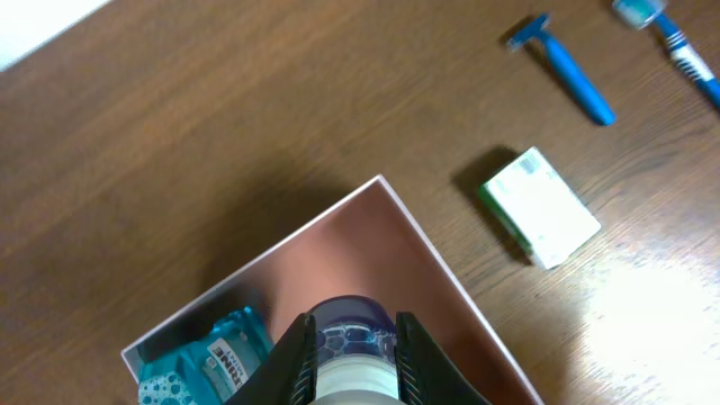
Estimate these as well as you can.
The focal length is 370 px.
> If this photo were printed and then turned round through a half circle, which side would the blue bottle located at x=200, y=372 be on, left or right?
right
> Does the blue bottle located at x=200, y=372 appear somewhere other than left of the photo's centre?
no
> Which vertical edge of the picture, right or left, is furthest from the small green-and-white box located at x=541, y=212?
left
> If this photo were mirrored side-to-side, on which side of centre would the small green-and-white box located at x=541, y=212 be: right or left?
left
